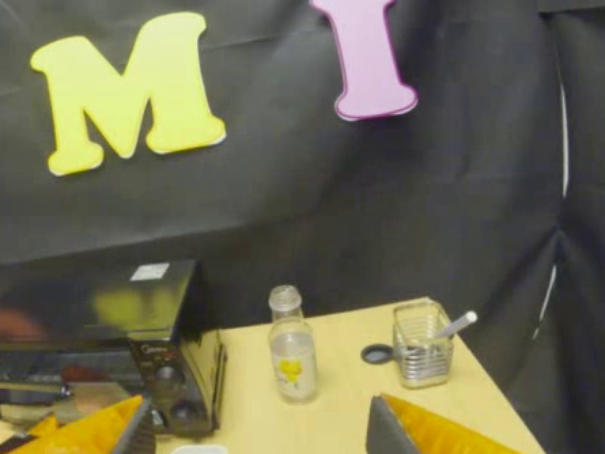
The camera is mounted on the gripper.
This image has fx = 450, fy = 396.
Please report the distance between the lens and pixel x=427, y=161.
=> 83.5 centimetres
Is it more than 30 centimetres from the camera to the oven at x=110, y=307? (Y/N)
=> Y
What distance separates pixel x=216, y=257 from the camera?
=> 85.4 centimetres
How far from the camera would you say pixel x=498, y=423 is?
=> 47.4 centimetres
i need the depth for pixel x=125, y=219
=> 80.7 centimetres
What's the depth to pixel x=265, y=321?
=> 90.7 centimetres
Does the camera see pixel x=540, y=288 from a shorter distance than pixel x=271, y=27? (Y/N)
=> N
